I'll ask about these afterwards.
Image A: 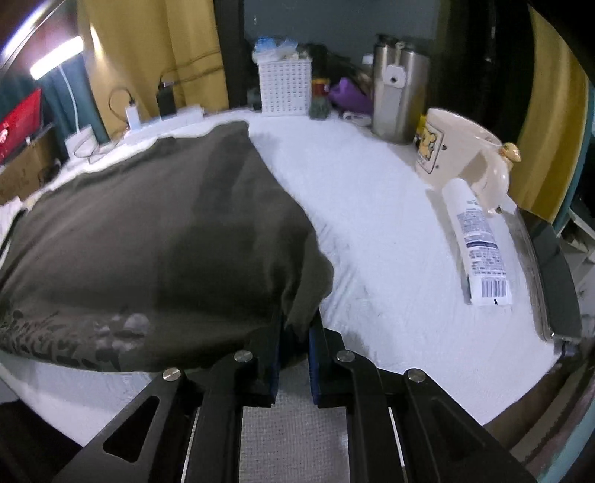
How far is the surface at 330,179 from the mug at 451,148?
approx 134 mm
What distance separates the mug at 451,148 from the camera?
About 171 mm from the camera.
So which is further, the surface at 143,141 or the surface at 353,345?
The more distant is the surface at 143,141.
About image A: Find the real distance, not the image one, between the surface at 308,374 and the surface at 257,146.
approx 277 mm
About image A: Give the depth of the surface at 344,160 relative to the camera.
I'd estimate 247 mm.
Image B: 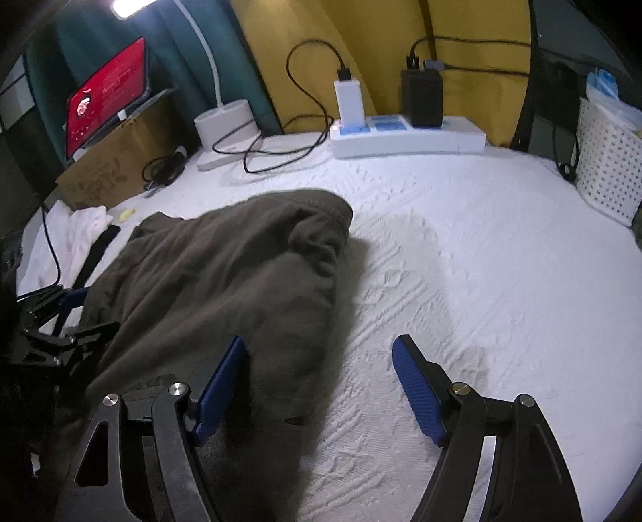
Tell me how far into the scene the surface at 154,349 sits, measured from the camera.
I'd say 117 mm.
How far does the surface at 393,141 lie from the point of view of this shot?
Approximately 226 mm.
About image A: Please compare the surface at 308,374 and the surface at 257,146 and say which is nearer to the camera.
Pretty sure it's the surface at 308,374.
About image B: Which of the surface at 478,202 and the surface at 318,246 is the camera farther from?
Looks like the surface at 478,202.
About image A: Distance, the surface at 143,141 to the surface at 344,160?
408 mm
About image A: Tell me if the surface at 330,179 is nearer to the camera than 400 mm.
Yes.
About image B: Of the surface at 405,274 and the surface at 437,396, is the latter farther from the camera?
No.
